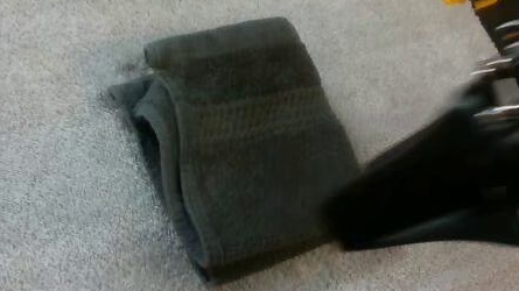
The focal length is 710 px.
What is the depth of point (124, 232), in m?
0.341
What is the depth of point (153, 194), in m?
0.357
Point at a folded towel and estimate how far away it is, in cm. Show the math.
Position in the image: (242, 158)
Edges: (190, 34), (296, 253)
Size in the image = √((296 − 190)² + (253 − 34)²) = 243 px
Real size ≈ 13.3 cm
Depth = focal length × real size ÷ size in the image = 710 × 13.3 ÷ 243 = 38.9 cm
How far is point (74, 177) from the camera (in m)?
0.335
